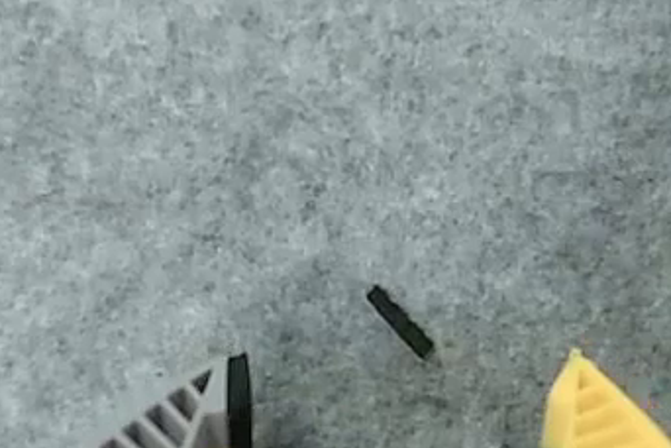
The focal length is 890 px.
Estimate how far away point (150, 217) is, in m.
0.14
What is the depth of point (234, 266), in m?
0.13
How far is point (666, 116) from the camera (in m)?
0.14
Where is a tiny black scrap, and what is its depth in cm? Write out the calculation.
Pixel: (399, 325)
Edge pixels: (370, 289), (430, 354)
Size in pixels = sqrt((430 - 370)^2 + (354 - 289)^2) = 88 px
Real size: about 1.3 cm
Distance = focal length * real size / size in pixels = 890 * 1.3 / 88 = 13.1 cm
